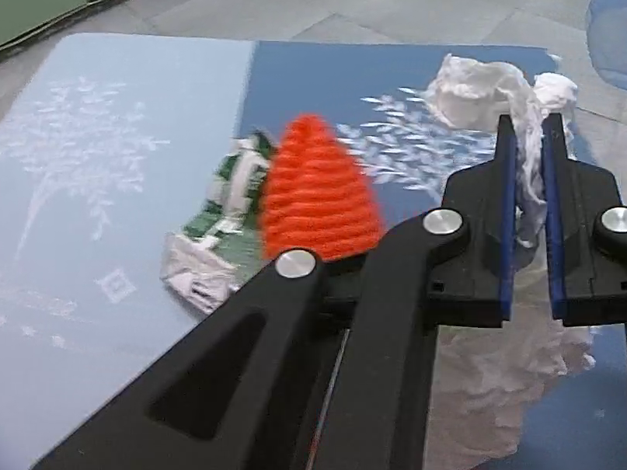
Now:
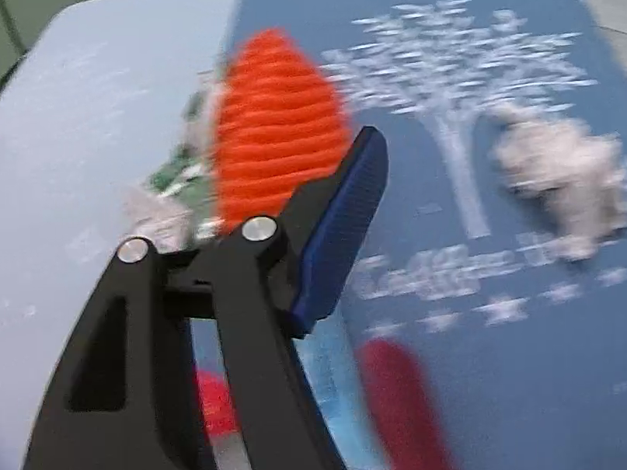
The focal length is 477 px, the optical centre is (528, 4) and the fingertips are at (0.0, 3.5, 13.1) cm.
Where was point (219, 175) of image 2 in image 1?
[263, 237]
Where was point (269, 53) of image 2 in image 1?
[313, 138]
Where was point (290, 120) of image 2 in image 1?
[333, 198]
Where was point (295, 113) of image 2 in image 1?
[338, 191]
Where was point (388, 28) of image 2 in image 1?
[394, 109]
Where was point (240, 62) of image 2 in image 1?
[283, 141]
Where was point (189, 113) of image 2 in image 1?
[220, 172]
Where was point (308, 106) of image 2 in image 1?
[347, 187]
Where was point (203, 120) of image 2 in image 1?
[235, 182]
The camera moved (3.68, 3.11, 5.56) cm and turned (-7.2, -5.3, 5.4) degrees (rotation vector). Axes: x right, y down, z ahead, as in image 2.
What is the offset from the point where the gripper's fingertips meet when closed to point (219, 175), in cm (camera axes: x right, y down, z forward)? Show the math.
Match in image 1: (263, 237)
Lens distortion: too large to triangulate
Estimated depth ≈ 17.4 cm
Right of the camera ≈ -14.1 cm
Down from the camera ≈ 7.8 cm
From the fingertips = (right, down, depth) − fingertips = (-14.1, 7.8, 17.4) − (0.0, 3.5, 13.1) = (-14.1, 4.3, 4.3) cm
Would the fingertips close on that exact spot? no
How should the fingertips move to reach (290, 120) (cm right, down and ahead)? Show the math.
Match in image 1: (333, 198)
Lens distortion: noticeable, but triangulation still works here
With the camera's turn undone = (333, 198) rotated by (7.2, 5.3, -5.4) degrees = (405, 141)
Disparity in x = 405 − 290 = 115 px
Pixels from centre = 405 − 528 = -123 px
Depth = (focal length × move right − pixels from centre × move ahead) ÷ disparity = (477 × 3.68 − (-123) × 5.56) ÷ 115 = (1755.36 − (-683.88)) ÷ 115 = 2439.24 ÷ 115 = 21.2 cm
Right of the camera ≈ -11.9 cm
Down from the camera ≈ 5.8 cm
From the fingertips = (right, down, depth) − fingertips = (-11.9, 5.8, 21.2) − (0.0, 3.5, 13.1) = (-11.9, 2.3, 8.1) cm
Would the fingertips close on that exact spot? no
